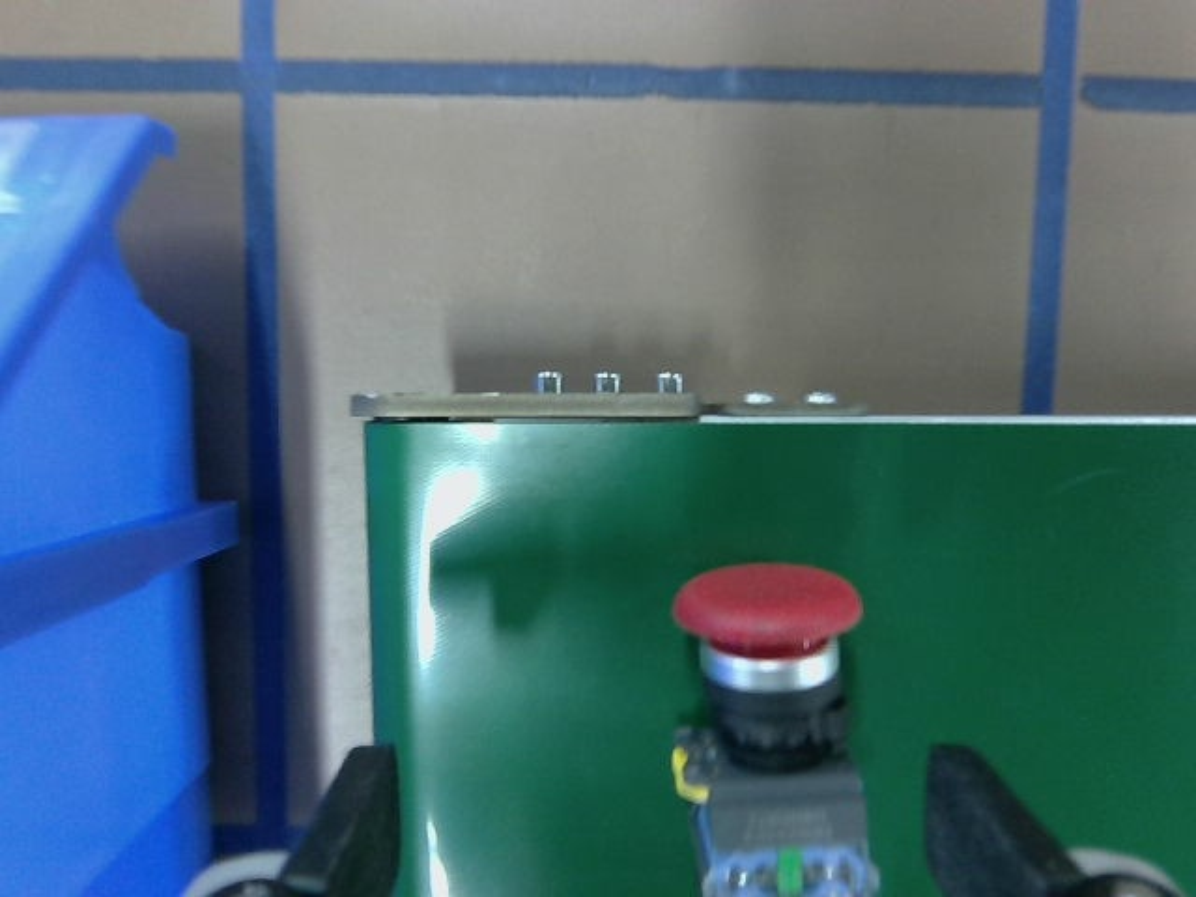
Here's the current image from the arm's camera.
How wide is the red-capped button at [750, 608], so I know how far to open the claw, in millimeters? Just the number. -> 22
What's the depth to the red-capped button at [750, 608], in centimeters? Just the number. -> 19.9
